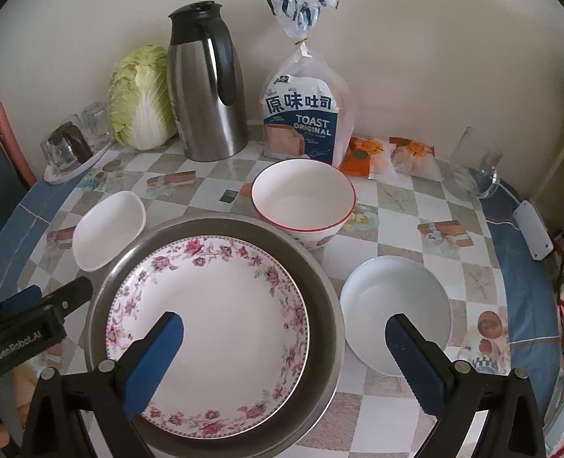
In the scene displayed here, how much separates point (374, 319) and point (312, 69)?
32.1 centimetres

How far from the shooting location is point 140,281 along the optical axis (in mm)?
205

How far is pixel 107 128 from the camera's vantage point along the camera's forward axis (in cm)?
47.6

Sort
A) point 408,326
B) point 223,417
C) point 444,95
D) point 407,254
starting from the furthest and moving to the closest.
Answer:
point 444,95
point 407,254
point 223,417
point 408,326

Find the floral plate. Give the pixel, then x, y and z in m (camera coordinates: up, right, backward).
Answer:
(206, 320), at (-0.085, -0.070, -0.208)

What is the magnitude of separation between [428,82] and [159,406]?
587mm

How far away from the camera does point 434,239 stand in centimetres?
29.6

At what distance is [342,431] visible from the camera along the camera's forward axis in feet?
0.531

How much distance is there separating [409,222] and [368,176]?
0.095 m

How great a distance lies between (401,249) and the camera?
287mm

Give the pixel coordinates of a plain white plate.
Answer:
[395,310]

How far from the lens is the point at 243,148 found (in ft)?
1.395

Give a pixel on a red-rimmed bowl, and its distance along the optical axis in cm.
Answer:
(304, 201), 32.0 cm

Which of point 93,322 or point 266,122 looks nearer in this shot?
point 93,322

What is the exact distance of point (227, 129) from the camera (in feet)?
1.229

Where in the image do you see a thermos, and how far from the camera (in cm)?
[206,82], 30.5 cm

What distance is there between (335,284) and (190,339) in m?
0.162

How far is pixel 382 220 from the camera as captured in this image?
31.7cm

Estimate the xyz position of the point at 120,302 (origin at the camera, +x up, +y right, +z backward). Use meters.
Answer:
(-0.067, -0.152, -0.185)

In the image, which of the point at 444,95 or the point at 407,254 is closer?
the point at 407,254

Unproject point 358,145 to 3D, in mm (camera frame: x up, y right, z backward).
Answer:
(136, 123, -366)
